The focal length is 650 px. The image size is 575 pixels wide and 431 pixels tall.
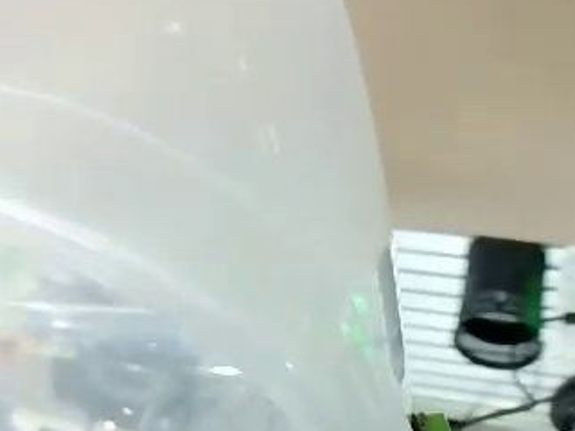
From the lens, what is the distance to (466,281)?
582 mm

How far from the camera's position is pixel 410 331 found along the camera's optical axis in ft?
2.345

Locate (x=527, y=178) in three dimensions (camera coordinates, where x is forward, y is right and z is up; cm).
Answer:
(34.7, 13.2, 2.3)

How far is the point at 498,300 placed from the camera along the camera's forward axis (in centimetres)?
54.3

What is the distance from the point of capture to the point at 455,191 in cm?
37.2

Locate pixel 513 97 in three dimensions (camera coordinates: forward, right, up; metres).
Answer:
(0.315, 0.112, 0.062)

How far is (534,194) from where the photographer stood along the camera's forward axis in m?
0.353

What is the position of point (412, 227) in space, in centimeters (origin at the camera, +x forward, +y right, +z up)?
(40.2, 7.7, -0.7)

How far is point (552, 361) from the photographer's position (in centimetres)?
67.7

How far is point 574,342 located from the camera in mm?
608

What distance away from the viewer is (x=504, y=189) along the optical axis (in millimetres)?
359

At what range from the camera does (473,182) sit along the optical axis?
0.362 meters
